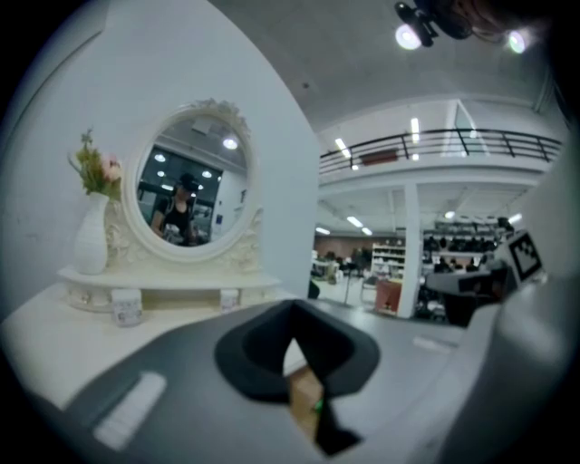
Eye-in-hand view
Where along the depth axis is the point at column 170, row 275, counting from the camera? I need it in millimeters. A rough figure will do. Answer: 345 mm
Where along the depth axis is the point at column 255, row 188, counting from the camera? I need it in millimeters. A rough figure will do. Answer: 607 mm
Where along the depth axis is the point at column 372, row 188, counting from the camera? I need it in millimeters. A rough figure will do. Answer: 2370 mm
